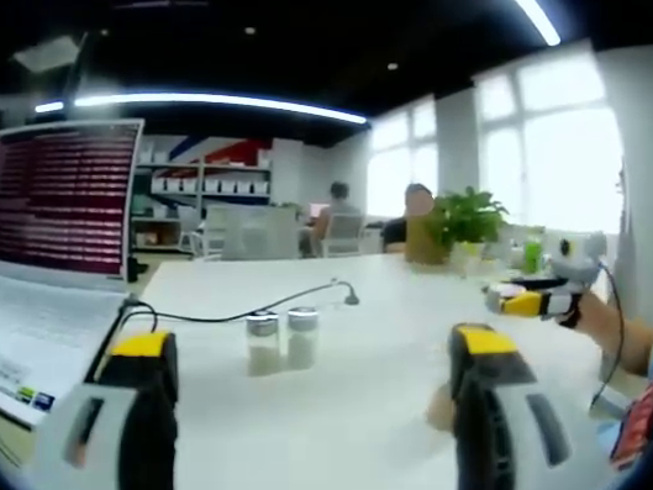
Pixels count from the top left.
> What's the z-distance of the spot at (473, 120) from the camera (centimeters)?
235.1 centimeters
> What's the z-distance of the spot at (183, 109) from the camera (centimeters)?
376.7 centimeters
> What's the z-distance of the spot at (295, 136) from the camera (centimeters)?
495.8 centimeters
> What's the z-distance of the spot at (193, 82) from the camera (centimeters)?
278.3 centimeters
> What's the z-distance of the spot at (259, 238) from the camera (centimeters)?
157.5 centimeters
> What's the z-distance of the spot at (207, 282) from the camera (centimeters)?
75.2 centimeters
